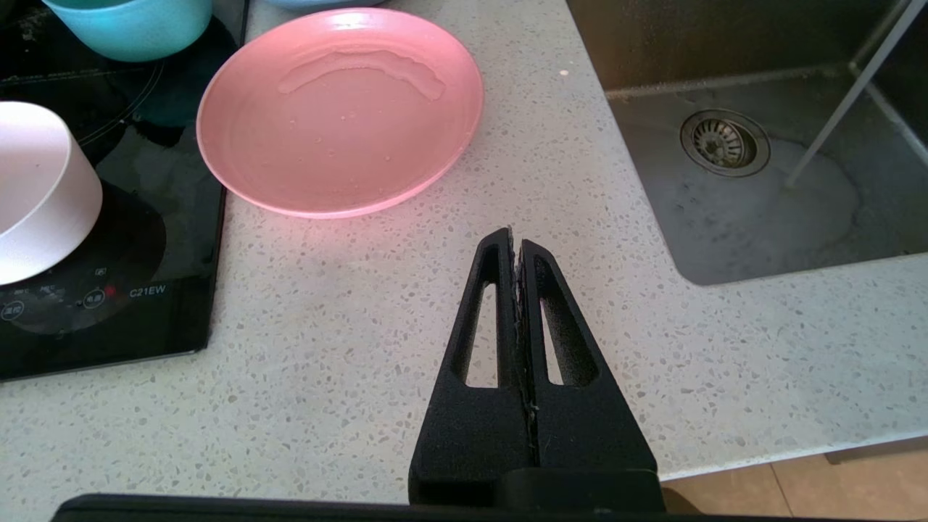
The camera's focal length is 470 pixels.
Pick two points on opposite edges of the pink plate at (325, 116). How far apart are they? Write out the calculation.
Physical size ≈ 19.9 cm
Opposite edges: (200, 148), (480, 78)
Size in pixels = √((480 - 200)² + (148 - 78)²) = 289 px
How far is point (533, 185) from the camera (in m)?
0.32
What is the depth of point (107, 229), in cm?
32.0
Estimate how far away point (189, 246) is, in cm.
31.1
